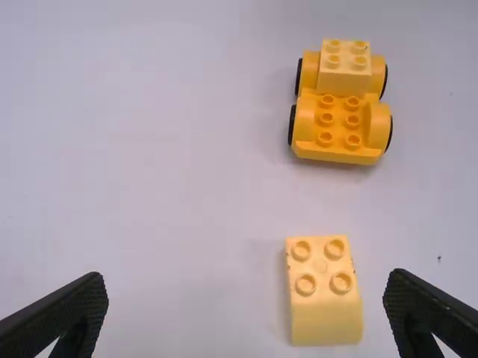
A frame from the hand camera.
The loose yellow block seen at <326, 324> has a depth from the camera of 13.3 cm.
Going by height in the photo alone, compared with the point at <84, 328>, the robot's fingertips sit higher.
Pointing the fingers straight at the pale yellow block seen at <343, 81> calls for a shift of 6.3 cm to the right and 4.8 cm up.
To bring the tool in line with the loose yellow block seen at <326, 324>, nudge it right.
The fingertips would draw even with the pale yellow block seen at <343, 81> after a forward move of 12.5 cm.
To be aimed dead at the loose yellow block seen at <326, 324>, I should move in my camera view down.
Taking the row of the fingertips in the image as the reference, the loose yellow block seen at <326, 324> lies below it.
